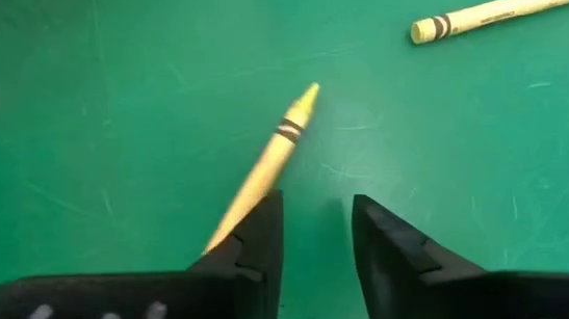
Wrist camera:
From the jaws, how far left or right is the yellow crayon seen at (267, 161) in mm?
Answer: Maybe 18 millimetres left.
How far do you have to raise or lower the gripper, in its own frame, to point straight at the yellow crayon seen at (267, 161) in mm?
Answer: Should be 8 millimetres up.
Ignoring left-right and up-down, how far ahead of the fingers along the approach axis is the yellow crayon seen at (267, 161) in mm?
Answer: Approximately 21 millimetres.
